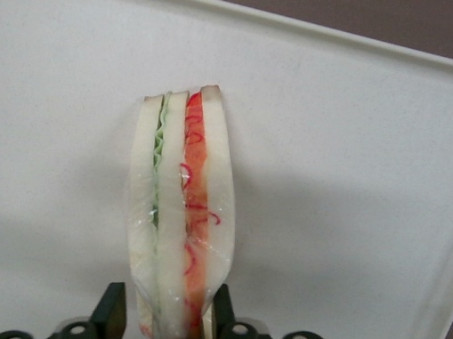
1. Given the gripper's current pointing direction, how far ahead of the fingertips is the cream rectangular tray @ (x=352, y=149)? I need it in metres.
0.063 m
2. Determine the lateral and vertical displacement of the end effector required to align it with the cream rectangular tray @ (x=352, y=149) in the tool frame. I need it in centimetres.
11.1 cm to the right; 6.8 cm up
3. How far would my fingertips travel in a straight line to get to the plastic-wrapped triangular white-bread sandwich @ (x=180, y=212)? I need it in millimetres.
46 mm
